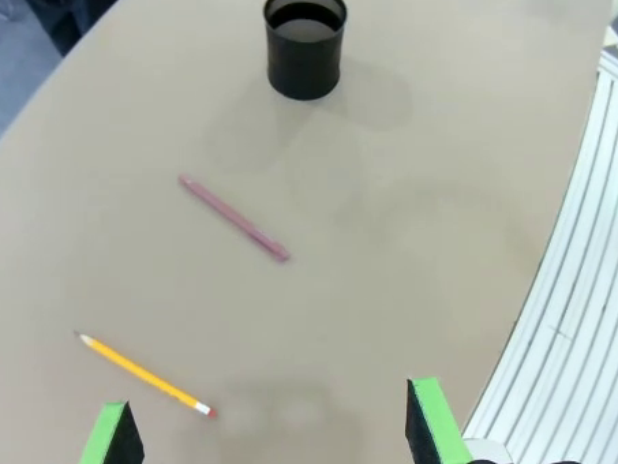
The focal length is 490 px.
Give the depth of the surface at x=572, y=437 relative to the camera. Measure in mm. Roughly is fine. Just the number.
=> 553
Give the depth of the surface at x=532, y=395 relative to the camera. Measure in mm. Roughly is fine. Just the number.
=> 571
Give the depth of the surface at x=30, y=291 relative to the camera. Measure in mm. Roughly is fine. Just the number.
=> 455
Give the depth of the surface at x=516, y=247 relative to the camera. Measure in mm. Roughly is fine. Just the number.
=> 491
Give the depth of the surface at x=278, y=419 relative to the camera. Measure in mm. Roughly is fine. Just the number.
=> 427
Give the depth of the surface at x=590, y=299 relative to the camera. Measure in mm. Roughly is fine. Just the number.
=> 613
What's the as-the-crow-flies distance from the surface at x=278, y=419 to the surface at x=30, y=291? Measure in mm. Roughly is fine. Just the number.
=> 287
